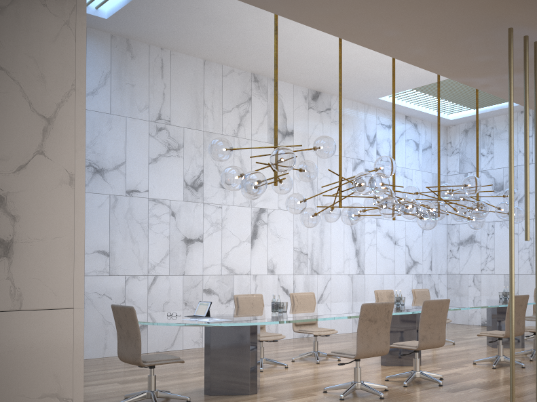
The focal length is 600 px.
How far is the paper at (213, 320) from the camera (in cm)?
592.0
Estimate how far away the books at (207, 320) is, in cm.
599.4
